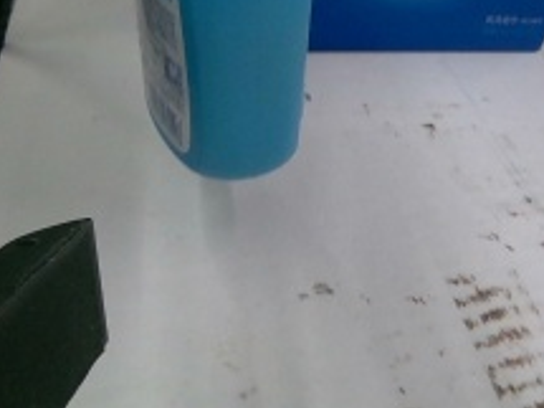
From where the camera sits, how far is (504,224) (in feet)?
0.94

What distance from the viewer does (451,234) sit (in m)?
0.28

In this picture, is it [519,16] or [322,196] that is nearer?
[322,196]

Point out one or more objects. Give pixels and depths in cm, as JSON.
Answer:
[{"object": "blue bottle", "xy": [226, 26], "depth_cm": 15.1}]

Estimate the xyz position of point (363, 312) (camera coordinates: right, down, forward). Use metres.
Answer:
(0.041, 0.049, 0.244)

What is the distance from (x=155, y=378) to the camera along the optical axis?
0.22 metres

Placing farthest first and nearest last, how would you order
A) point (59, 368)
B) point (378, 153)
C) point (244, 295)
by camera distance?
point (378, 153) > point (244, 295) > point (59, 368)

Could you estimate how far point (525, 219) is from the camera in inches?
11.44

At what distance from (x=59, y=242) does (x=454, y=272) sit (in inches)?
8.51

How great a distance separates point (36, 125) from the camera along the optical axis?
0.32 meters

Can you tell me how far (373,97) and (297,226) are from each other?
126 mm

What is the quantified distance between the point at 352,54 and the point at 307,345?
0.23 m

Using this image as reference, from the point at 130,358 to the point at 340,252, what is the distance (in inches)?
4.19

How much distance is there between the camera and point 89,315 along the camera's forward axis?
0.09 m

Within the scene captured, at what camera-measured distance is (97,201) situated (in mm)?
280

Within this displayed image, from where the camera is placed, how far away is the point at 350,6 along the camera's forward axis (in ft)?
1.20

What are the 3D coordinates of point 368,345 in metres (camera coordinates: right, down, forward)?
(0.042, 0.061, 0.233)

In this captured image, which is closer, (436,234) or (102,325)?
(102,325)
